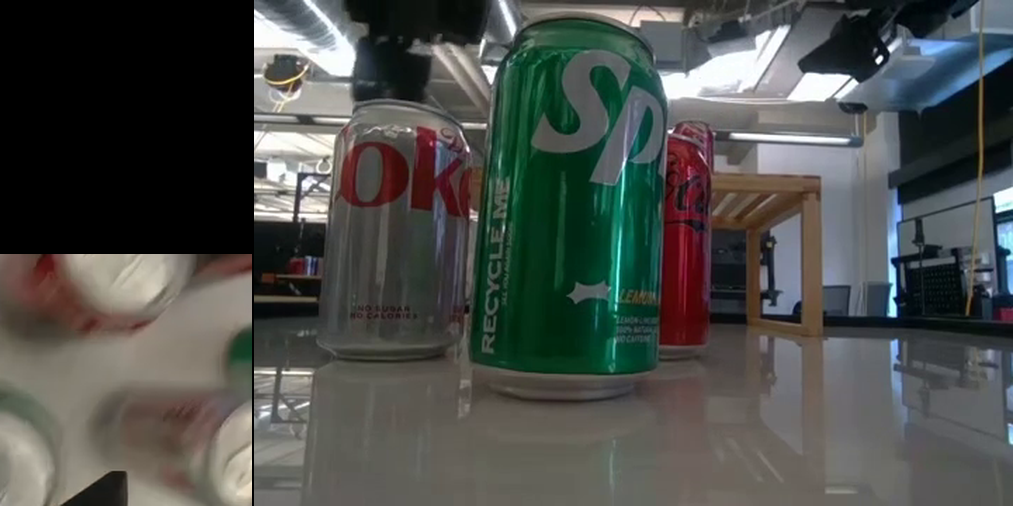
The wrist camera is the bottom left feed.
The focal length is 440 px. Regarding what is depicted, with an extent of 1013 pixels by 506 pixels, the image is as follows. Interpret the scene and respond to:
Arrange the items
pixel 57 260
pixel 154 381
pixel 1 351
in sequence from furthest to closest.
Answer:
1. pixel 154 381
2. pixel 1 351
3. pixel 57 260

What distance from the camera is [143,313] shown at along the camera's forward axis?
17.2 centimetres

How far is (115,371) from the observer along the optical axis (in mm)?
308

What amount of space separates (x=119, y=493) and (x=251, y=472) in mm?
128

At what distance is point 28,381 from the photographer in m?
0.281

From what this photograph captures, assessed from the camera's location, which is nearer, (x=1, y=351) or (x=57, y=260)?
(x=57, y=260)

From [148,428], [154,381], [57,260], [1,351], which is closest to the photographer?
[57,260]

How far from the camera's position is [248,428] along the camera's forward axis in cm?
20.3

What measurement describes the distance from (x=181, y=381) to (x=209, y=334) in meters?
0.046

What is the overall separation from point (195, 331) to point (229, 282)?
0.174 ft

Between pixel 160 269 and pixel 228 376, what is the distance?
0.188m

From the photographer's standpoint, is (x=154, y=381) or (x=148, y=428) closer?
(x=148, y=428)

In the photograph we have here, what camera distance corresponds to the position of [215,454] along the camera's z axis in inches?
7.60

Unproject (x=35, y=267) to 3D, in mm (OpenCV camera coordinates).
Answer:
(-34, -42, 172)

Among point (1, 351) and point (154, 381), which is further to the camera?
point (154, 381)

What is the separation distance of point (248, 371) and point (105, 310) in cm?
18.7

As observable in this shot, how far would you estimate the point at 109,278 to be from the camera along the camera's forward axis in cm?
16.4

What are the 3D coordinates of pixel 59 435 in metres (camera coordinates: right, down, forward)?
(-0.043, 0.037, 0.290)

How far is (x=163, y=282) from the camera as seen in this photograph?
0.585 ft

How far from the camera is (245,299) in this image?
0.363 m

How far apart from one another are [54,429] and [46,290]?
13.4 cm

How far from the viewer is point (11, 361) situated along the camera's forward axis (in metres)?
0.275

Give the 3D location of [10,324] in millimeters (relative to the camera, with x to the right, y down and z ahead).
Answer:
(-70, -33, 275)
